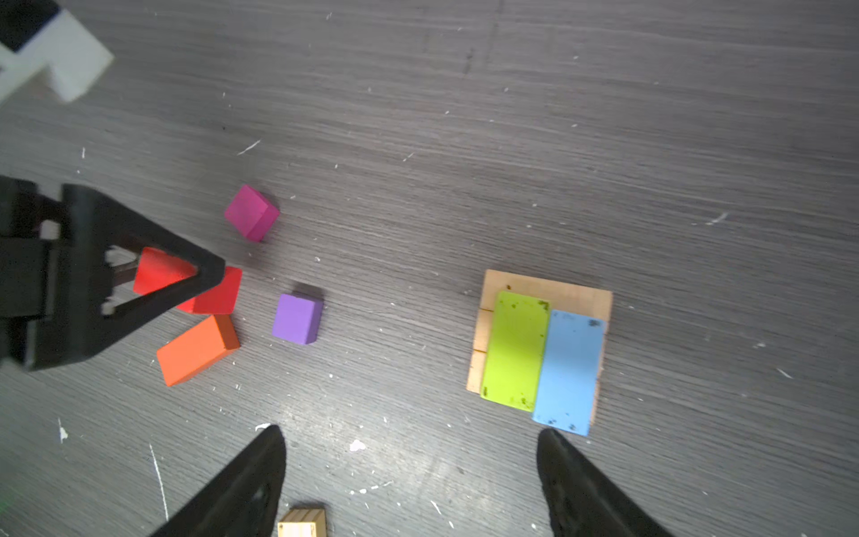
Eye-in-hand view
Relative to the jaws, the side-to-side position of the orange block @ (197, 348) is 167 mm left.
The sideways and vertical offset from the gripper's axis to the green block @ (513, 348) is 59 mm right and 29 mm down.
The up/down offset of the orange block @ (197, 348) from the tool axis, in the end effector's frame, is 70 mm down.
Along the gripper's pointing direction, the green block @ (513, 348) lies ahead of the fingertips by 74 mm.
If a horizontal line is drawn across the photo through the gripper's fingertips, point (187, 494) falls below it.
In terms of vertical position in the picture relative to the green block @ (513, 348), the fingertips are further down.
